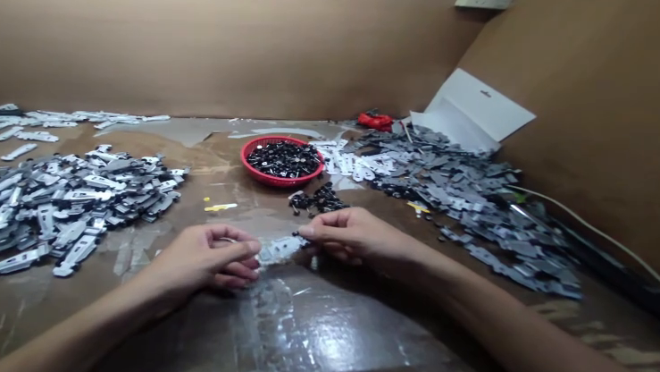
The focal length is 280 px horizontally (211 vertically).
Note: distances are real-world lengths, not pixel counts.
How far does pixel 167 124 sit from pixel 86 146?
0.566ft

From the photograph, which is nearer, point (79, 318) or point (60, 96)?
point (79, 318)

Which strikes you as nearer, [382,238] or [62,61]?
[382,238]

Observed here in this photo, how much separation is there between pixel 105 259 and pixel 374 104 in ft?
2.199

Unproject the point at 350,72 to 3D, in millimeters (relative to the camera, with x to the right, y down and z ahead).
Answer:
(51, -343, 626)

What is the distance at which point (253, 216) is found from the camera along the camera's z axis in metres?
0.408

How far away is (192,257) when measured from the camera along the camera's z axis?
257 millimetres

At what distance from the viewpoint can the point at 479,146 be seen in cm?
66.0

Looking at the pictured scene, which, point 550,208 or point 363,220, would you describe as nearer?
point 363,220

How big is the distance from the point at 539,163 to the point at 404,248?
0.392 meters

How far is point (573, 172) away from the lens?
0.549m

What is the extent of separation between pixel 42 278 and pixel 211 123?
0.448 m

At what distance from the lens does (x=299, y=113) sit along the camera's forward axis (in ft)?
2.185

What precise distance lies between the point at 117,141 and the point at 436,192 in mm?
590

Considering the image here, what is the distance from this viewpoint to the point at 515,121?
23.21 inches

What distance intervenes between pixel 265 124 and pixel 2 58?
57.6cm

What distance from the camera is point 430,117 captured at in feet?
2.399

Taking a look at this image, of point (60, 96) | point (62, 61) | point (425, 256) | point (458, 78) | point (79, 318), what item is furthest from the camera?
point (458, 78)

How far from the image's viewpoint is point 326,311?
0.339 meters

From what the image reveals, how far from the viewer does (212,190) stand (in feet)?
1.396

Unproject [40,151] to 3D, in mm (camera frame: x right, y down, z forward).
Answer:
(-499, -68, 375)

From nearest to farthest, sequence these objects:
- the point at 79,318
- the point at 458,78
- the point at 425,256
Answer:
the point at 79,318
the point at 425,256
the point at 458,78

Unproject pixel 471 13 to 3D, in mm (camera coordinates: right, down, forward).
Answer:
(278, -454, 572)
